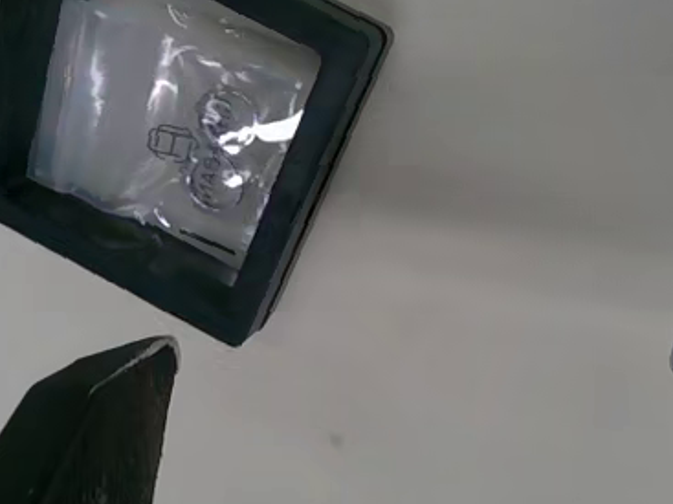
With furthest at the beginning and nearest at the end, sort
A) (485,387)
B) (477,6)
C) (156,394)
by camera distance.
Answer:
(485,387), (477,6), (156,394)

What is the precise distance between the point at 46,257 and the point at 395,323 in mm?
91

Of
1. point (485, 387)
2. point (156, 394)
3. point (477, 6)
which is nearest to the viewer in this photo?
point (156, 394)

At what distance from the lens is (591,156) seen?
5.46 inches

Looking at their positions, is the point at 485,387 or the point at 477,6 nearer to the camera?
the point at 477,6

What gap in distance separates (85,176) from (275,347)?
0.195ft

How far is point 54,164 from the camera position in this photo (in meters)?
0.168

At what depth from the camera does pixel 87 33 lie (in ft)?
0.508

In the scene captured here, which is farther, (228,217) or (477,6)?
(228,217)

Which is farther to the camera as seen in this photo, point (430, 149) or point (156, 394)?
point (430, 149)

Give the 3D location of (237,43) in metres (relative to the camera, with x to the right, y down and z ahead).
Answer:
(-0.020, -0.042, 0.147)

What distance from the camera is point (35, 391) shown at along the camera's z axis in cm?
7.6

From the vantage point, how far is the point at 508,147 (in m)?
0.143

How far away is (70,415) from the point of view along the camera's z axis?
71mm

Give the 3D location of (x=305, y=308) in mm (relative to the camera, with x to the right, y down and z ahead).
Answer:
(-7, 13, 169)

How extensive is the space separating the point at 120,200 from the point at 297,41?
62 mm

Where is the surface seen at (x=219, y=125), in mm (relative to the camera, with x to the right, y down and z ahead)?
(-25, -27, 154)

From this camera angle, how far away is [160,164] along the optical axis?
16.2cm

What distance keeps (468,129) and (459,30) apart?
0.75 inches

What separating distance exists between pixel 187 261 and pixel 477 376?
70 millimetres

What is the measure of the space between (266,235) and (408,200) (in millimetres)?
31

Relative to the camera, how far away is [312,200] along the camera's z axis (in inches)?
5.95

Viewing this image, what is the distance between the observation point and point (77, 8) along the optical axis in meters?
0.153
